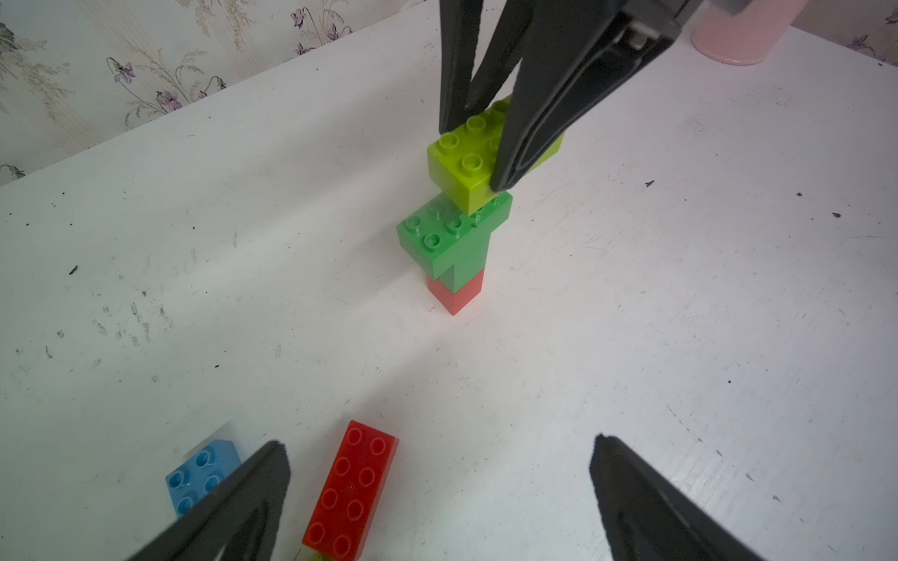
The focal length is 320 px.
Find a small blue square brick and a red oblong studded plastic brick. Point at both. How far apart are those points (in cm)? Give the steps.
Small blue square brick: at (213, 464), depth ≈ 19.5 cm
Red oblong studded plastic brick: at (335, 536), depth ≈ 17.7 cm
Difference across the image ≈ 8.6 cm
Depth difference = 19.5 - 17.7 = 1.8 cm
Distance = sqrt(difference across the image^2 + depth difference^2) = sqrt(8.6^2 + 1.8^2) = 8.8 cm
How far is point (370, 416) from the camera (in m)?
0.22
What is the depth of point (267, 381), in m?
0.23
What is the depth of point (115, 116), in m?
0.37
